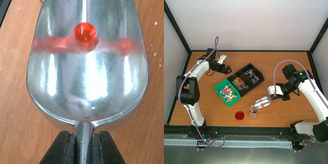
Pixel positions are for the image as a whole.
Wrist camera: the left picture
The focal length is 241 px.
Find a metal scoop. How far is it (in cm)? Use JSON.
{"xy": [84, 79], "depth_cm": 11.3}
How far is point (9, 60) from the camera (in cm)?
29.5
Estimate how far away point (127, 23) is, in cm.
12.9
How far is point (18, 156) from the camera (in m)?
0.279
